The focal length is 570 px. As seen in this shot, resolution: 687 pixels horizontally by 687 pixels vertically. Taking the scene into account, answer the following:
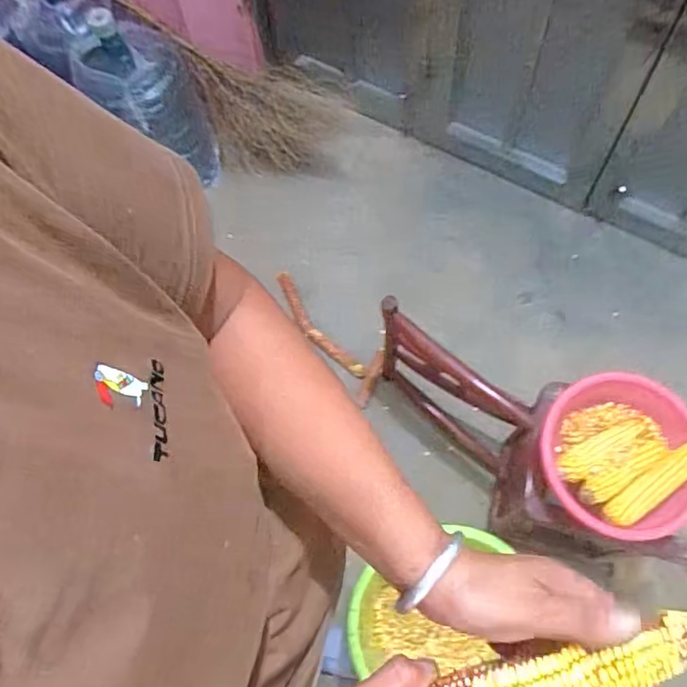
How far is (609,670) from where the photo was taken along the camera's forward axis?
29.9 centimetres

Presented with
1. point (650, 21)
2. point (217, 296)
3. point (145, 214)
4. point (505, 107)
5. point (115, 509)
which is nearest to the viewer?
point (115, 509)

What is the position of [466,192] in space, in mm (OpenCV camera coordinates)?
(359, -431, 1659)

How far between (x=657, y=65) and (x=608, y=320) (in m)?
0.655

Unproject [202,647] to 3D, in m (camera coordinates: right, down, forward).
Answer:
(-0.061, 0.133, 0.243)

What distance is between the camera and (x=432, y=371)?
1240 mm

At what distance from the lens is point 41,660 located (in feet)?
0.598

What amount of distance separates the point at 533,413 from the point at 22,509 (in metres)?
0.989

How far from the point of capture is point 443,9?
1.603 meters

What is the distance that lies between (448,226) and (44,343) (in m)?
1.488

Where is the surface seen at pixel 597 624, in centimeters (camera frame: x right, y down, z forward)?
(14.2, 15.7, 29.6)

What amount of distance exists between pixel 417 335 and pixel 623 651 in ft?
2.862

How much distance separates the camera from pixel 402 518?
13.27 inches

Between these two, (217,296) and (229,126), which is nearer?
(217,296)

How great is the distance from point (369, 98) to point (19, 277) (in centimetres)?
171.0

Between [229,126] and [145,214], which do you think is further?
[229,126]

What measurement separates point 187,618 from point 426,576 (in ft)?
0.474

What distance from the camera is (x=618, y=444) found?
37.00 inches

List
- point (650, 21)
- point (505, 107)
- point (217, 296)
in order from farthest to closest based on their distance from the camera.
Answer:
point (505, 107), point (650, 21), point (217, 296)

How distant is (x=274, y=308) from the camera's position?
37.0 cm

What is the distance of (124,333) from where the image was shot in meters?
0.241

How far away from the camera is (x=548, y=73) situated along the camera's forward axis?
1553 millimetres

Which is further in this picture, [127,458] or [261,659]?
[261,659]
